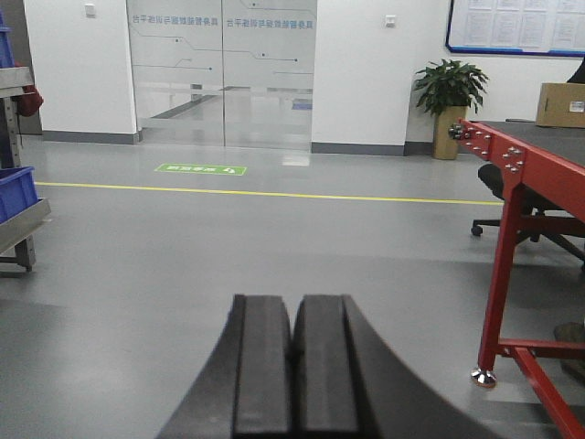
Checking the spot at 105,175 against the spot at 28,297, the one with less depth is the spot at 28,297.
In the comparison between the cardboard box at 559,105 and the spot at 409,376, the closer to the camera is the spot at 409,376.
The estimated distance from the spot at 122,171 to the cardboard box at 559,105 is 10.4 feet.
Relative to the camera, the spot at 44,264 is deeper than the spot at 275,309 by 6.7 feet.
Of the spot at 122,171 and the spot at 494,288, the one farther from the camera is the spot at 122,171.
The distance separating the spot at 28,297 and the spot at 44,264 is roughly 1.0 feet.
